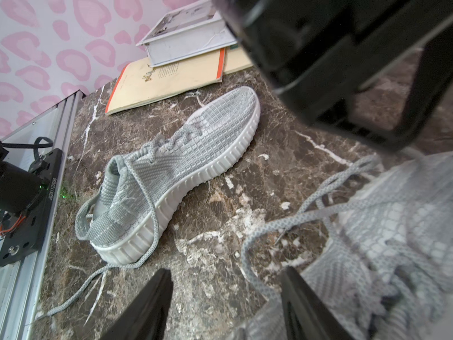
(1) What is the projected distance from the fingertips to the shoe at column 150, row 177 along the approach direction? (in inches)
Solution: Roughly 4.0 in ahead of the tips.
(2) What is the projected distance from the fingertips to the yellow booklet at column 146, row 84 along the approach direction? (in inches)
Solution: Roughly 14.1 in ahead of the tips.
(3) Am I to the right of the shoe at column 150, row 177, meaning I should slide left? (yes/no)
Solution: yes
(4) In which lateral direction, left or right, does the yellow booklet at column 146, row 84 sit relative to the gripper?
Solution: For the yellow booklet at column 146, row 84, it's left.
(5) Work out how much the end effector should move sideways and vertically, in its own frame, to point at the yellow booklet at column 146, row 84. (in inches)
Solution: Go 6.3 in left and 2.4 in up.
